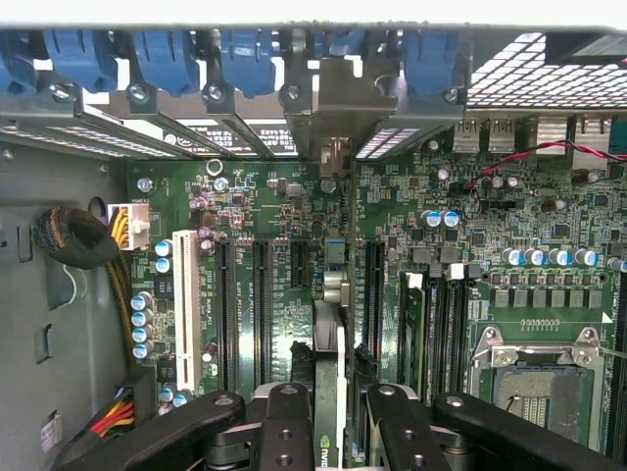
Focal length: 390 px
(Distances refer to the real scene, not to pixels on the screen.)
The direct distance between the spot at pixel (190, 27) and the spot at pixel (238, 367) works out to 191 mm.
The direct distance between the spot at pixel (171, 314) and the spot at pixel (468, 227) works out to 171 mm.
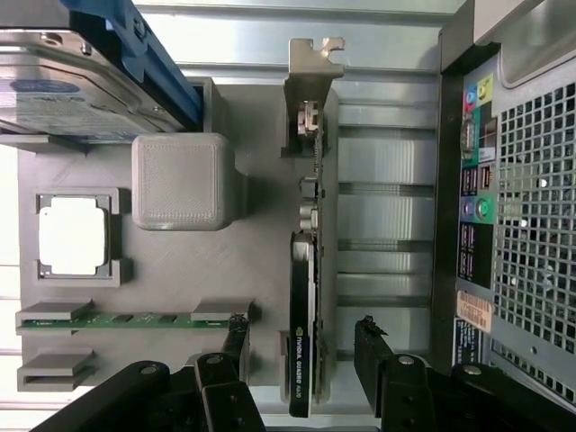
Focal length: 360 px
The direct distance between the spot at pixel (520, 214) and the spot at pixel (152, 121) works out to 189 mm.
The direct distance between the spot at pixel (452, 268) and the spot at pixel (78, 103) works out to 233 mm.
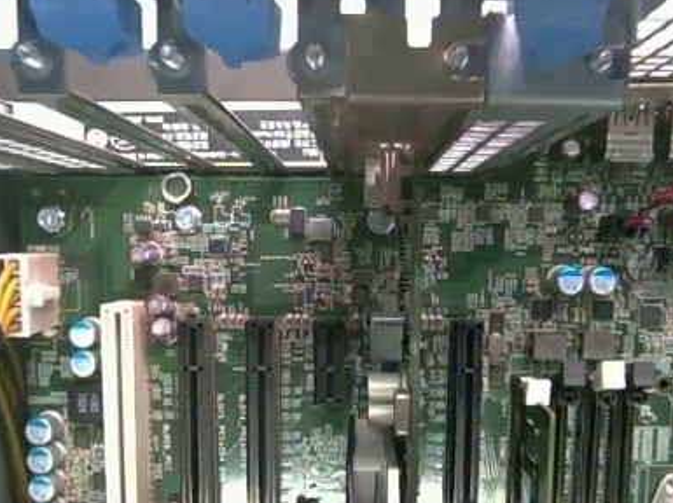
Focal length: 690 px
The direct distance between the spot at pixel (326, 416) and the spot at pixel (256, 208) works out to 67 mm.
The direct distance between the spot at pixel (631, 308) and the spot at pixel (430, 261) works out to 63 mm.
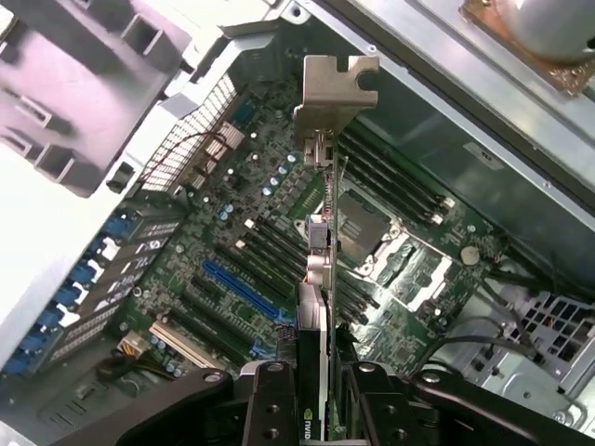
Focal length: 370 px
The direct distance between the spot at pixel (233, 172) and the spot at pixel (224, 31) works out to 156 mm.
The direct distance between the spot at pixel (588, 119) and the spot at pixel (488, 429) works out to 440 mm.
